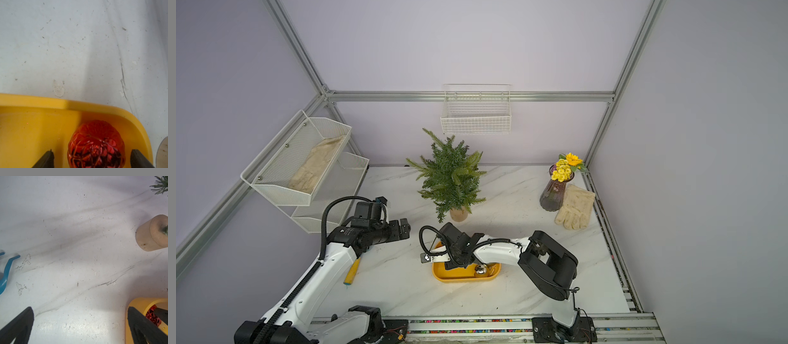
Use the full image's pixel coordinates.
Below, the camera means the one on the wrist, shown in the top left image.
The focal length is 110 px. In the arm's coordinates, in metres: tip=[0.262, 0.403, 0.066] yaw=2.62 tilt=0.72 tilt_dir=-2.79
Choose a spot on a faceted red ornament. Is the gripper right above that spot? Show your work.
Faceted red ornament: at (96, 154)
Where the gripper would land: (91, 156)
Gap right in the image ~ 0.004 m
Gap up in the image ~ 0.001 m
Image right, in the arm's axes = (cos(yaw), sin(yaw)) = (cos(2.62), sin(2.62)) = (-0.867, 0.498)
Image up, in the arm's axes = (-sin(yaw), cos(yaw)) = (-0.498, -0.867)
Move = gap right * image right + gap up * image up = 0.004 * (-0.867, 0.498) + 0.001 * (-0.498, -0.867) = (-0.004, 0.001) m
Target = tip + move = (0.262, 0.403) + (-0.004, 0.001) = (0.258, 0.404) m
Distance to move = sqrt((-0.004)**2 + 0.001**2) = 0.004 m
Lined up (within 0.02 m)? 0.004 < 0.02, so yes
